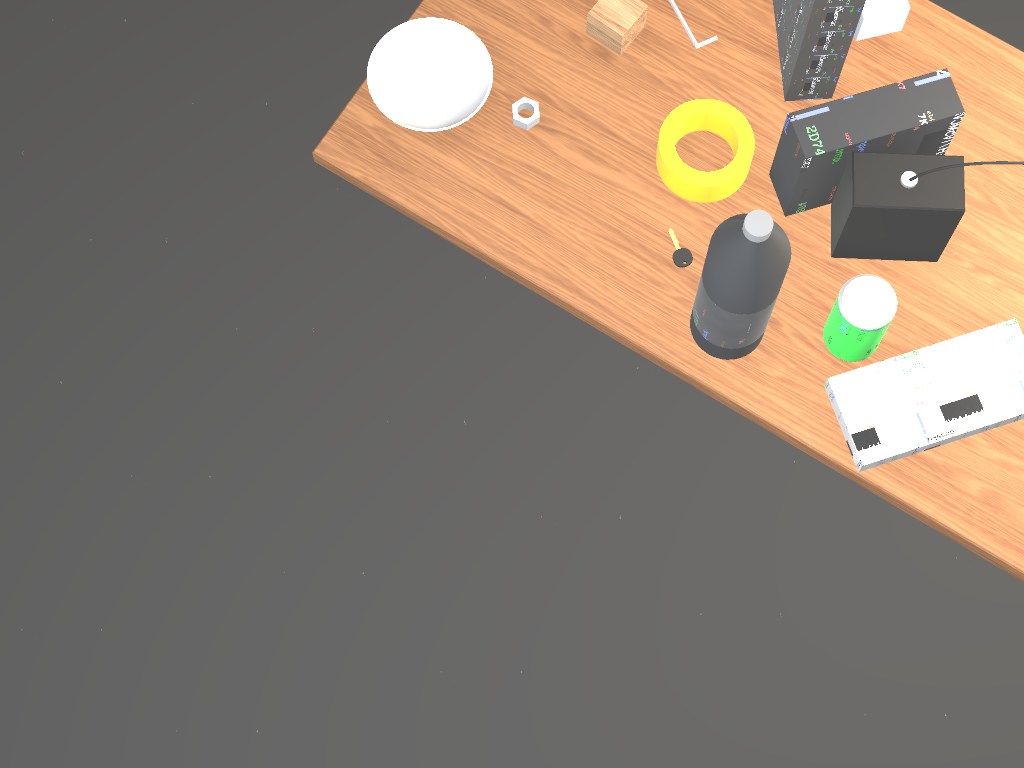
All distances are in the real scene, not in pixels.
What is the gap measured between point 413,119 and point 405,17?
822 millimetres

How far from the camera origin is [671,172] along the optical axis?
2.397m

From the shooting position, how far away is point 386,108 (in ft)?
8.024

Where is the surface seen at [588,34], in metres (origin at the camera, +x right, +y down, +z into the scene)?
(0.094, -0.430, 2.502)

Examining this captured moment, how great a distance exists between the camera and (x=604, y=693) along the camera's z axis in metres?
2.903

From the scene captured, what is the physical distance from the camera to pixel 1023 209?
243.4 cm

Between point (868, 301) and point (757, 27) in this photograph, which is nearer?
point (868, 301)

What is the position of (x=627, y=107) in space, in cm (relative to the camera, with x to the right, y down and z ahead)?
(14.1, -33.7, 247.3)

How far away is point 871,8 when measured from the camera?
245.0 centimetres

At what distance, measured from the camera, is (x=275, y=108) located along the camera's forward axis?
3.183 metres

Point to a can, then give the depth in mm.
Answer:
(859,317), 2261 mm

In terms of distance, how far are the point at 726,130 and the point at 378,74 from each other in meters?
0.426

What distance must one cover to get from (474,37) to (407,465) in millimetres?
774

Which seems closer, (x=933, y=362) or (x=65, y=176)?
(x=933, y=362)

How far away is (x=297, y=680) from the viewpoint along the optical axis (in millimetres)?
2907

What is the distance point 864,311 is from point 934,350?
0.441 feet

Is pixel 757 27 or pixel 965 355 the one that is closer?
pixel 965 355

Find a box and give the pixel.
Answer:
(931, 395)

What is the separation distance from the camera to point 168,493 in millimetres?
2991
